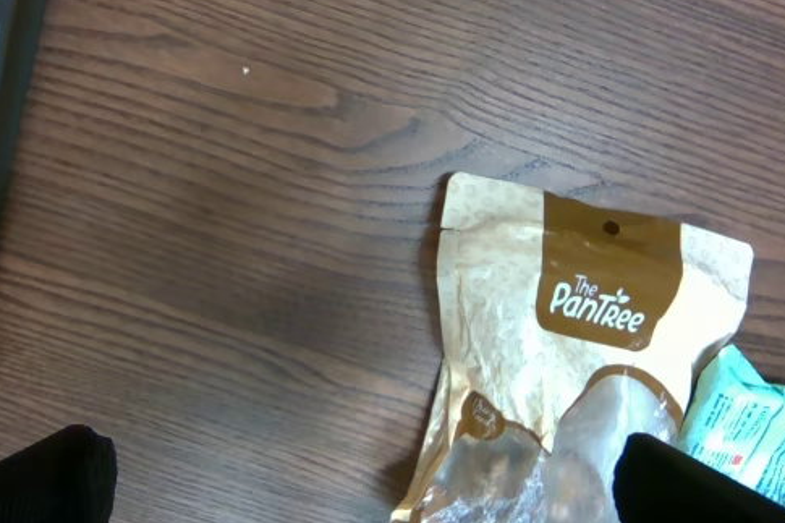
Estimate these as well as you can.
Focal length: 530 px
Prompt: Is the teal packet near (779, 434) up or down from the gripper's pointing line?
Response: down

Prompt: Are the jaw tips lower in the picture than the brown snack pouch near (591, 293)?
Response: yes

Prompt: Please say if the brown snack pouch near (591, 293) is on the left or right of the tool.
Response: right

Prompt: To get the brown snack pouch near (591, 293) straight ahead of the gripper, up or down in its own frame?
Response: down

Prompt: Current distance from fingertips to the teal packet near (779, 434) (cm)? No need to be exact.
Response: 25 centimetres

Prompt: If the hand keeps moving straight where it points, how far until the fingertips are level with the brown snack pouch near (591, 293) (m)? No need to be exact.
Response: 0.13 metres

